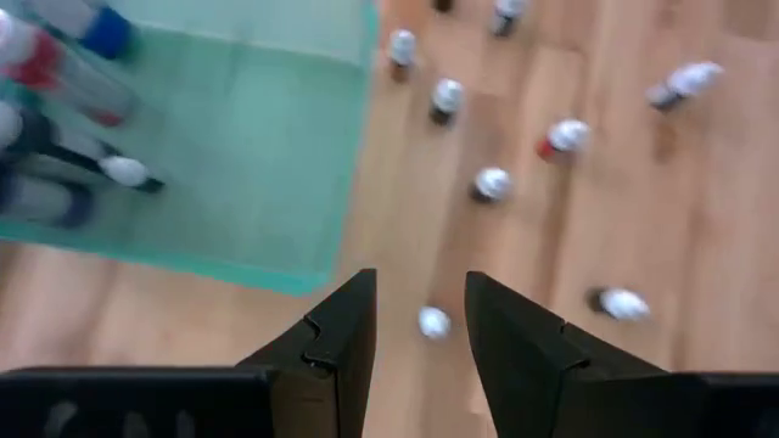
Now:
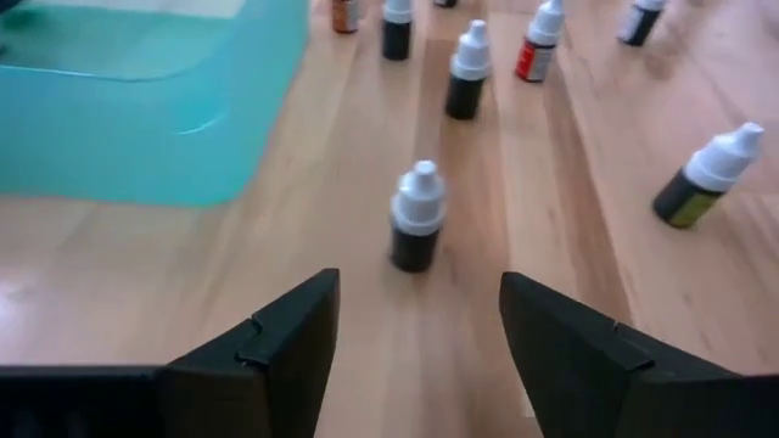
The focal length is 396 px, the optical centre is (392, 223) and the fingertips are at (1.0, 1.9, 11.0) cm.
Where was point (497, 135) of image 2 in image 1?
[504, 223]
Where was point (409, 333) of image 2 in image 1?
[420, 377]
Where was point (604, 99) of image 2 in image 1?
[599, 188]
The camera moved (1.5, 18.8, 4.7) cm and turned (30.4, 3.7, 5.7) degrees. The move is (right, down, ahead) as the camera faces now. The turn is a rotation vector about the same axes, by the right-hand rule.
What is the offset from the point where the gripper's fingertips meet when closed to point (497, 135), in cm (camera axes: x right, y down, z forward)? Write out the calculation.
Same point in image 1: (504, 223)
Lens distortion: small
Corrected for the turn = (504, 223) rotated by (-30.4, -3.7, -5.7) degrees = (502, 440)
Shift in y = 440 − 135 = 305 px
Pixels from centre = 440 − 223 = 217 px
Depth = (focal length × move down − pixels from centre × move ahead) / shift = (396 × 18.8 − 217 × 4.7) / 305 = (7444.8 − 1019.9) / 305 = 6424.9 / 305 = 21.1 cm
Right of the camera = (x − centre x) × depth / focal length = (497 − 392) × 21.1 / 396 = 5.6 cm
Down from the camera = (y − centre y) × depth / focal length = (135 − 223) × 21.1 / 396 = -4.7 cm
Offset = (right, down, depth) − fingertips = (5.6, -4.7, 21.1) − (1.0, 1.9, 11.0) = (4.6, -6.6, 10.1) cm
Is that point where the fingertips would close? no
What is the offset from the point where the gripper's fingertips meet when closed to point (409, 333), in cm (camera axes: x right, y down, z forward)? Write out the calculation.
Same point in image 1: (420, 377)
Lens distortion: small
Corrected for the turn = (420, 377) rotated by (-30.4, -3.7, -5.7) degrees = (438, 716)
Shift in y = 716 − 333 = 383 px
Pixels from centre = 716 − 223 = 493 px
Depth = (focal length × move down − pixels from centre × move ahead) / shift = (396 × 18.8 − 493 × 4.7) / 383 = (7444.8 − 2317.1) / 383 = 5127.7 / 383 = 13.4 cm
Right of the camera = (x − centre x) × depth / focal length = (409 − 392) × 13.4 / 396 = 0.6 cm
Down from the camera = (y − centre y) × depth / focal length = (333 − 223) × 13.4 / 396 = 3.7 cm
Offset = (right, down, depth) − fingertips = (0.6, 3.7, 13.4) − (1.0, 1.9, 11.0) = (-0.4, 1.8, 2.4) cm
Is that point where the fingertips would close? no
